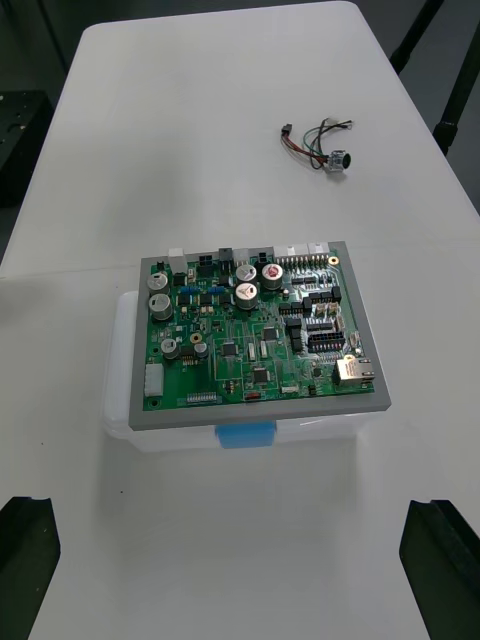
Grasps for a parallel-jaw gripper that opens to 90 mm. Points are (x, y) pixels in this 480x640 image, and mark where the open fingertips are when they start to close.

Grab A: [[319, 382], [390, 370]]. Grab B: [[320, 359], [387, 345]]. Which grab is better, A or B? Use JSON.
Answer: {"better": "A", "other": "slips"}

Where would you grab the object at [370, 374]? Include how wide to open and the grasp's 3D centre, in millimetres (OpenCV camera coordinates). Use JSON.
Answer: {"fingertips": [[346, 345], [359, 398]], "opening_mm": 42, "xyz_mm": [88, 37, 293]}

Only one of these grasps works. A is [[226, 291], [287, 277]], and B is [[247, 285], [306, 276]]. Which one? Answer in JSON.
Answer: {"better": "A", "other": "finger_hits_object"}

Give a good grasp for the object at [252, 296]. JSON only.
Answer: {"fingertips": [[223, 290], [294, 289]]}

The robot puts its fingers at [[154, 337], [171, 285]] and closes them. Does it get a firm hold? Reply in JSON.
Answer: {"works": false, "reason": "blocked"}

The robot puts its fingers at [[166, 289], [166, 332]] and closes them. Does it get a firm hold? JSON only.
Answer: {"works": false, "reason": "blocked"}

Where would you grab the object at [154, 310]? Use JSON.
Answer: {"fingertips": [[139, 317], [184, 303]]}

